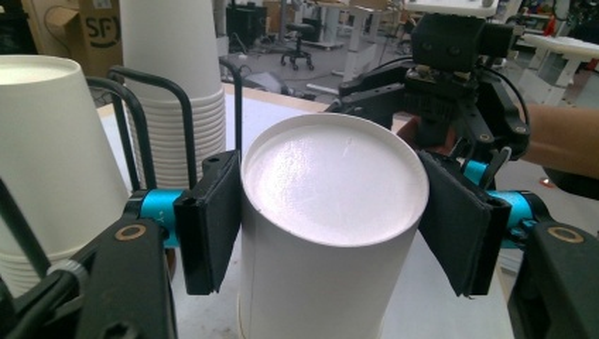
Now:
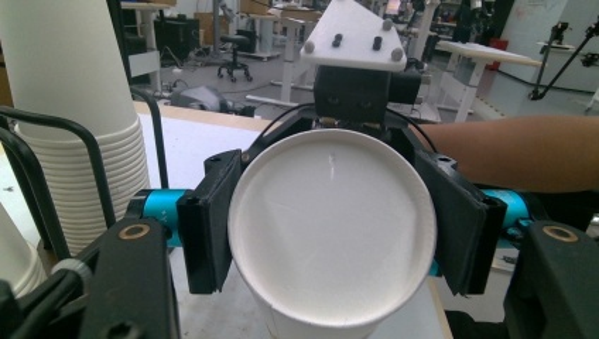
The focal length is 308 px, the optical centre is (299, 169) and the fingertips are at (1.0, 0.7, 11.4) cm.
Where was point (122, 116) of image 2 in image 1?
[210, 82]
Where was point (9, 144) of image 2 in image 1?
[122, 96]
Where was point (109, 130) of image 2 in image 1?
[199, 94]
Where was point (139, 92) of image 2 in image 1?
[225, 62]
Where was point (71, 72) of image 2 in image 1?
[173, 37]
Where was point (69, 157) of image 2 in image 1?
[166, 116]
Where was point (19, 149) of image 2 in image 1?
[130, 102]
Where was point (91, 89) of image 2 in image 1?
[188, 54]
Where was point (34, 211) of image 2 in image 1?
[132, 164]
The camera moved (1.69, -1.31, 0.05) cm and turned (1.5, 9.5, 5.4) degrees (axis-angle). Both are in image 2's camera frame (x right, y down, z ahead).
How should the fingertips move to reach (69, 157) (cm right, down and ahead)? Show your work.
Same point in image 1: (166, 116)
Lens distortion: small
Corrected for the turn = (166, 116) rotated by (-1.5, -9.5, -5.4) degrees = (96, 136)
Disparity in x = 96 - 69 = 27 px
Pixels from centre = 96 - 299 = -203 px
Depth = (focal length * move right - pixels from centre * move ahead) / disparity = (308 * 1.69 - (-203) * 0.05) / 27 = (520.52 - (-10.15)) / 27 = 530.67 / 27 = 19.7 cm
Right of the camera: about -14.9 cm
Down from the camera: about -0.8 cm
Offset = (right, down, depth) - fingertips = (-14.9, -0.8, 19.7) - (1.0, 0.7, 11.4) = (-15.9, -1.5, 8.3) cm
Is that point where the fingertips would close? no
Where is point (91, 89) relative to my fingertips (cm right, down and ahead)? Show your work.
Same point in image 1: (188, 54)
Lens distortion: small, but the shift is too small to rely on once the turn is undone
Depth by eye: about 19.2 cm
Right of the camera: about -13.2 cm
Down from the camera: about -5.0 cm
Offset = (right, down, depth) - fingertips = (-13.2, -5.0, 19.2) - (1.0, 0.7, 11.4) = (-14.2, -5.7, 7.8) cm
Is that point where the fingertips would close? no
